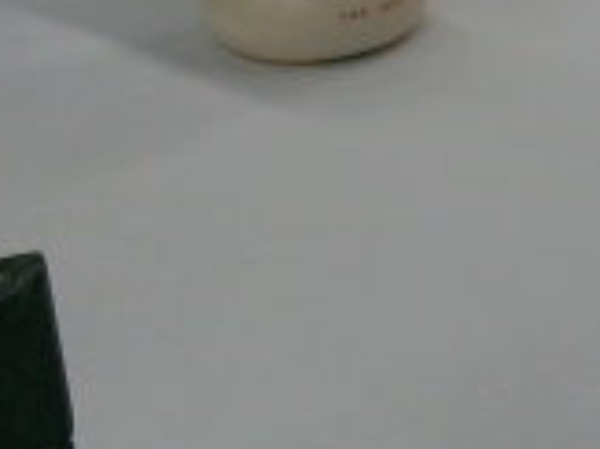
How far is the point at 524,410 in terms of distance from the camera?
171mm

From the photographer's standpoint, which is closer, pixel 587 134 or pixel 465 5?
pixel 587 134

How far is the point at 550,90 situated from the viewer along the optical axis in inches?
11.95

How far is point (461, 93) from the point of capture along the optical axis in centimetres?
31.0

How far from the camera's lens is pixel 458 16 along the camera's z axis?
38.0 cm

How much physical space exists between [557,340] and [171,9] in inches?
12.04

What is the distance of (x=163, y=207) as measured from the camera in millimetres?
264

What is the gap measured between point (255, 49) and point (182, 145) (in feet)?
0.231

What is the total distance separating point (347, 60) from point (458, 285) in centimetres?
16.4

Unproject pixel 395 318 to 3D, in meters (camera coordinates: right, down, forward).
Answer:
(0.025, 0.024, 0.204)

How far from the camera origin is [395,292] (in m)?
0.212

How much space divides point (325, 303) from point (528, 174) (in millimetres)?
87

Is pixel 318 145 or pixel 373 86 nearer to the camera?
pixel 318 145

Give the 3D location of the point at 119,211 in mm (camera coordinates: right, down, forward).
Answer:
(-56, -4, 266)

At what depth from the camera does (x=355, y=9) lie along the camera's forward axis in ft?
1.091

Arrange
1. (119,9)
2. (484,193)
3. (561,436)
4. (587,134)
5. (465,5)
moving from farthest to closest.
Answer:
(119,9) → (465,5) → (587,134) → (484,193) → (561,436)

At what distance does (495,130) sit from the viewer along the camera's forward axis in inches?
11.10

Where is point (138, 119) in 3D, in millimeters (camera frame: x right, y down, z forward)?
(-61, -40, 323)

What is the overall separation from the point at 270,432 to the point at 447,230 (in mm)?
88

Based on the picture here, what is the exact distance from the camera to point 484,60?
0.335 metres

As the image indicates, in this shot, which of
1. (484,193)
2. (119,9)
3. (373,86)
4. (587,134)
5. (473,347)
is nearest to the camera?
(473,347)
